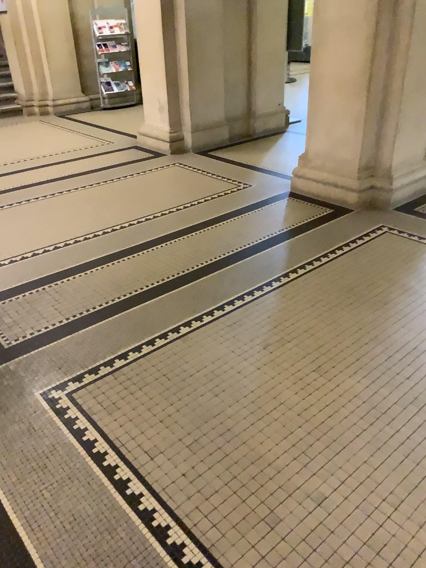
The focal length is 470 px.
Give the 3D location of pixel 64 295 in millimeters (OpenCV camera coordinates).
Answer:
(-888, 104, 2834)

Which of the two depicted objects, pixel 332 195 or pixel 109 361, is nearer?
pixel 109 361

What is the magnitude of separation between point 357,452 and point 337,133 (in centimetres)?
288

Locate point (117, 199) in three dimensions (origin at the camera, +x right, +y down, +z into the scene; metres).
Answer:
(-0.87, -0.72, 4.33)

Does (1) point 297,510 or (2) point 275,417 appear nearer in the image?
(1) point 297,510

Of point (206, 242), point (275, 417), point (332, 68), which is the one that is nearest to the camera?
point (275, 417)

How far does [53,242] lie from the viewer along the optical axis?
3.53 metres

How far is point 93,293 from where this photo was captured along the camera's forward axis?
112 inches

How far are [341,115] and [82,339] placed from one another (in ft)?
9.00

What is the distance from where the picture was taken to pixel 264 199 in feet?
13.8

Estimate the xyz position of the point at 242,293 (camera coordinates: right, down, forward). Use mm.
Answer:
(177, 89, 2797)

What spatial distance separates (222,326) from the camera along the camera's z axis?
2.51 metres

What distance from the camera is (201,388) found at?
2.09 m

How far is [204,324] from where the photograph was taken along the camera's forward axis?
2.53 metres

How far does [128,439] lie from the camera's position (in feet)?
6.04

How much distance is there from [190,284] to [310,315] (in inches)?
30.3

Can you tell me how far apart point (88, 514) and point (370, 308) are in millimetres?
1760

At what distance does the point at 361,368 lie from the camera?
7.14 ft

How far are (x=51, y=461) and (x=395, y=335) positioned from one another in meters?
1.69

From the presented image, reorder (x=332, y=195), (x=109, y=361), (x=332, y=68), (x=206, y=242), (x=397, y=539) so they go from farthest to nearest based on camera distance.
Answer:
1. (x=332, y=195)
2. (x=332, y=68)
3. (x=206, y=242)
4. (x=109, y=361)
5. (x=397, y=539)

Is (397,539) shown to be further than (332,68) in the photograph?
No

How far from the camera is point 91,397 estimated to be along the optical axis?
6.74 ft

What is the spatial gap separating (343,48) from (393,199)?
1.24m
